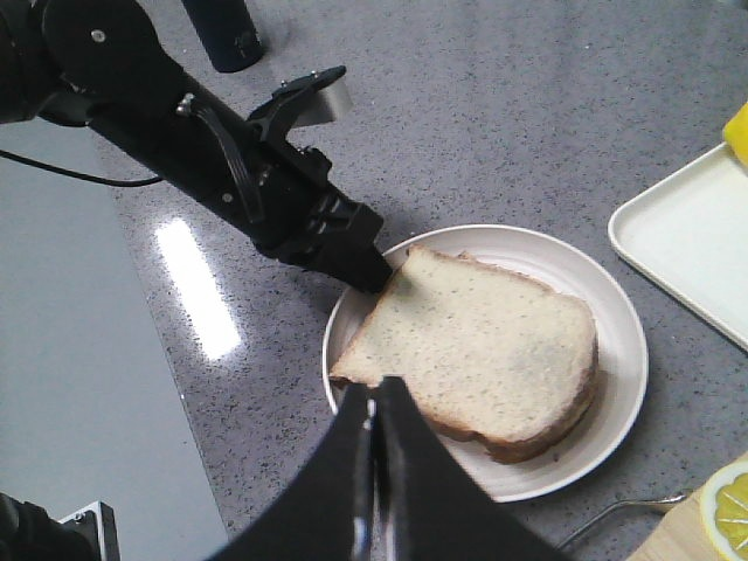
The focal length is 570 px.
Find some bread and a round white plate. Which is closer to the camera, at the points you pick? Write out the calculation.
Bread: pixel (492, 351), depth: about 32.7 cm
Round white plate: pixel (528, 251), depth: about 40.5 cm
Depths: 32.7 < 40.5
Closer: bread
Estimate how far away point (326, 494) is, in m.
0.07
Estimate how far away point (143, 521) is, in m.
1.18
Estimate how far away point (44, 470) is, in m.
1.32
